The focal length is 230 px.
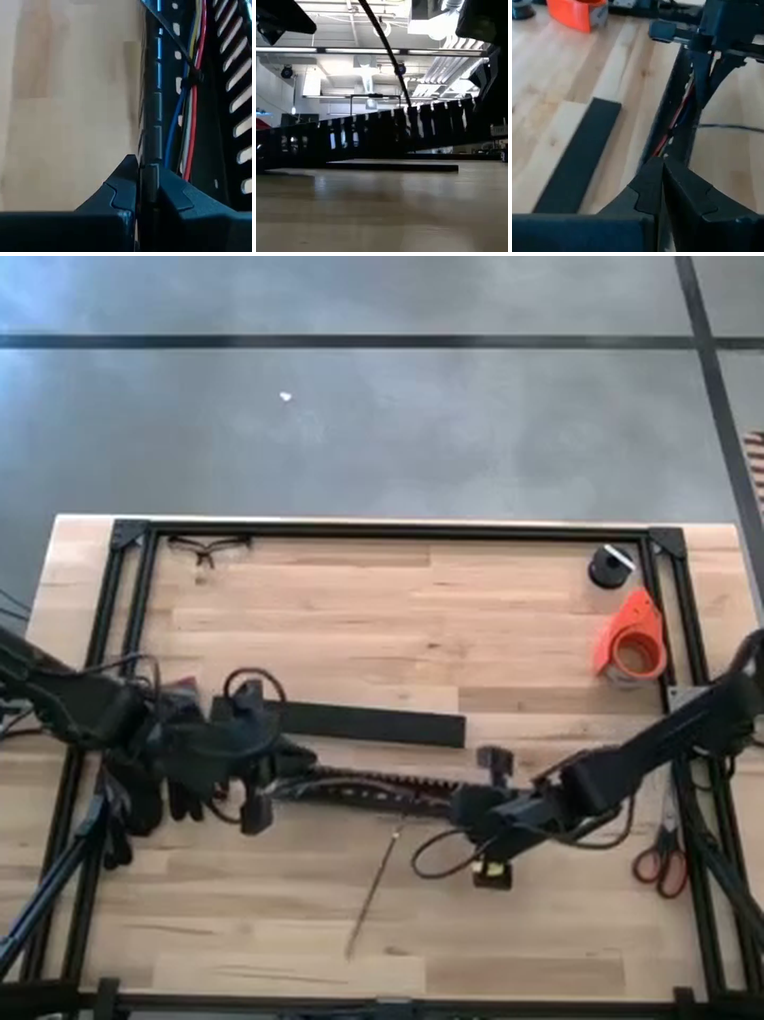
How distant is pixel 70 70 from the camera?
0.186 m

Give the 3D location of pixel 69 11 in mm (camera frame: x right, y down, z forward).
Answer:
(-51, -104, 204)

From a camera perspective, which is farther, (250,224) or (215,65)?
(215,65)

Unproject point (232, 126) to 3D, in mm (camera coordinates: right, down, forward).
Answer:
(71, 1, 152)

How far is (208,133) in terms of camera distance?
0.161 meters

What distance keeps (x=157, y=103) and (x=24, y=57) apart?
0.141 m

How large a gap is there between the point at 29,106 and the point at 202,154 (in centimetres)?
13.3

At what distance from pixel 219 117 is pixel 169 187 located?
0.368ft

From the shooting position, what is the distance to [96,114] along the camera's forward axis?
6.91 inches

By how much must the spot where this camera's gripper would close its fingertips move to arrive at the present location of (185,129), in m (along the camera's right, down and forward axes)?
(0.033, -0.016, 0.045)

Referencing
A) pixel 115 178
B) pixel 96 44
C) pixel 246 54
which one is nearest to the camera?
pixel 115 178

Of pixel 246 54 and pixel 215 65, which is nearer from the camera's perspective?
pixel 246 54

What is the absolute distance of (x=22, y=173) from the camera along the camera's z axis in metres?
0.159

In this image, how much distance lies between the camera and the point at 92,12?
0.672 feet

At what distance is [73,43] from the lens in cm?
19.4

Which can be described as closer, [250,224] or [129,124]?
[250,224]

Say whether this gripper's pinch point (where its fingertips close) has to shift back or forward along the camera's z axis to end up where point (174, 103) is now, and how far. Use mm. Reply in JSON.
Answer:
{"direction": "forward", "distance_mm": 51}

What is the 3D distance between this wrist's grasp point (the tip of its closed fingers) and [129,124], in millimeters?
68

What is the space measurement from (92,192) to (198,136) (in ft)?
0.276

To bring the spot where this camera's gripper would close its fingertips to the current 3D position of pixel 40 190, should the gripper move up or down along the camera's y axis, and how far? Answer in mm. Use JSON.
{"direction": "down", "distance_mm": 26}

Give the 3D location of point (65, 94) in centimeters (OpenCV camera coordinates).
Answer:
(-4.8, -2.5, 17.9)

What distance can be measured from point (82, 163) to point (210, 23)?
0.158 meters

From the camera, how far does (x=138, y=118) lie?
0.176 meters

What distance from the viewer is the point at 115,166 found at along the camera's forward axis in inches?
6.48

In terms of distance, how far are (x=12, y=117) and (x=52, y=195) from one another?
68mm

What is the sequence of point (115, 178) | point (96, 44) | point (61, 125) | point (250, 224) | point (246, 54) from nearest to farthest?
point (250, 224)
point (115, 178)
point (246, 54)
point (61, 125)
point (96, 44)

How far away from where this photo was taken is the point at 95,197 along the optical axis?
6.3 cm
